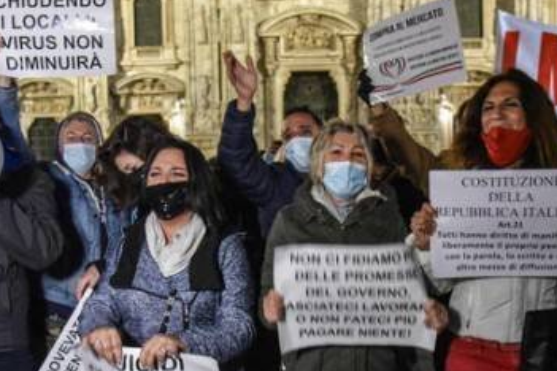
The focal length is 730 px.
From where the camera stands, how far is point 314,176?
3316 mm

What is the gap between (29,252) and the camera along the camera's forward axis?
3351 mm

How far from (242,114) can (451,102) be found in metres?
22.9

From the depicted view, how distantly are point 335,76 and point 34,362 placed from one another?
23.5 m

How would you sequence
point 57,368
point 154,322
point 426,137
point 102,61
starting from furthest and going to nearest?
1. point 426,137
2. point 102,61
3. point 57,368
4. point 154,322

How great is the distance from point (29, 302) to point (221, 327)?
1357 mm

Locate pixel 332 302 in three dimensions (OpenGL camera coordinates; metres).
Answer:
(0.23, -0.50, -3.06)

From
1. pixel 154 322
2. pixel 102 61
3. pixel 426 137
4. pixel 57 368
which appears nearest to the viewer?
pixel 154 322

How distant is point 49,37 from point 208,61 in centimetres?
2021

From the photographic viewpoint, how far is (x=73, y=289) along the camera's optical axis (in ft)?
15.3

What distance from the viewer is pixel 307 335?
3.07m

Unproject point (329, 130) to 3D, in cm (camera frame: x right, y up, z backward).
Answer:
(23, 25, -335)

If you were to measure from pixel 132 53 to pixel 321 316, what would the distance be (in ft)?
80.4

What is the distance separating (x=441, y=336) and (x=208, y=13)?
900 inches

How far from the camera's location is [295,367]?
317cm

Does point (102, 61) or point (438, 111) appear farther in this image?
point (438, 111)

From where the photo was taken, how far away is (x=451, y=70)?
5767 millimetres

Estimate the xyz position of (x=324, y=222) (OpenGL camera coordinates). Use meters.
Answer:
(0.21, -0.17, -3.24)

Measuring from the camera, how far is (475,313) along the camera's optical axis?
3189 millimetres

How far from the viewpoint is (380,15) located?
25685mm

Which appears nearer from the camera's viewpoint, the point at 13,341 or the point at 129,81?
the point at 13,341

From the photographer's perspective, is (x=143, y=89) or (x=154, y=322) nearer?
(x=154, y=322)

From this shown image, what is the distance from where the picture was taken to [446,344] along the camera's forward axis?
4.38 metres
